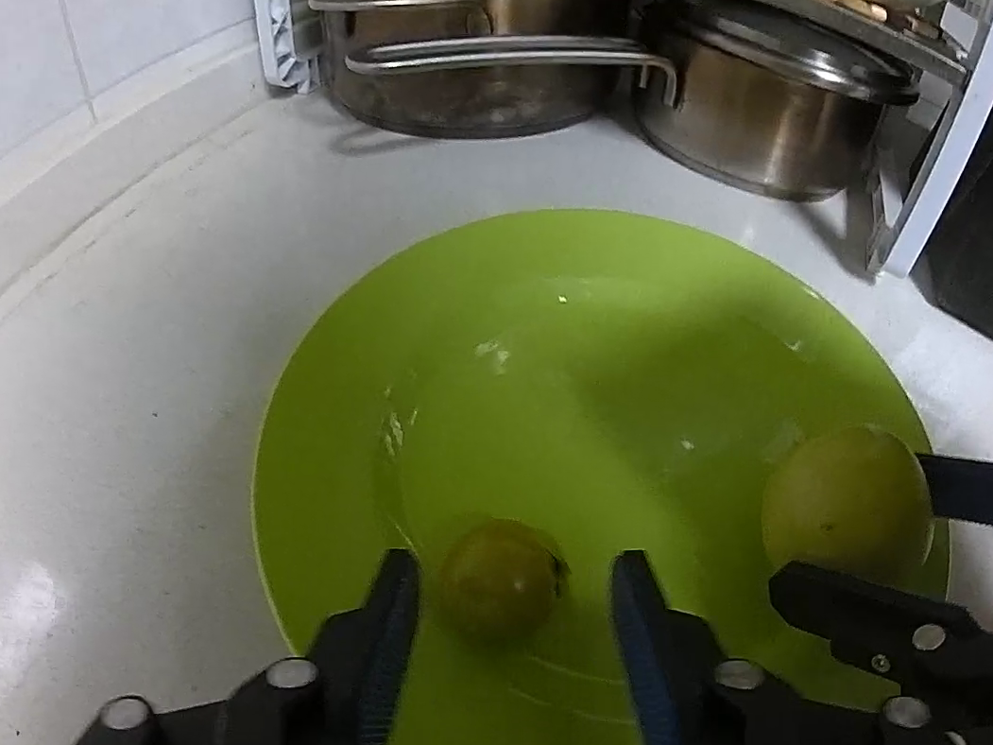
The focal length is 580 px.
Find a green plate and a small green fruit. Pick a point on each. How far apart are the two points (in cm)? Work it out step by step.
Green plate: at (522, 306), depth ≈ 21.0 cm
Small green fruit: at (499, 578), depth ≈ 12.7 cm
Difference in the image plane ≈ 7.7 cm
Depth difference = 21.0 - 12.7 = 8.3 cm
Total distance = sqrt(difference in the image plane^2 + depth difference^2) = sqrt(7.7^2 + 8.3^2) = 11.3 cm
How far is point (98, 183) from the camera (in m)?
0.25
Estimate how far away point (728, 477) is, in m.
0.17
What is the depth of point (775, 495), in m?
0.14
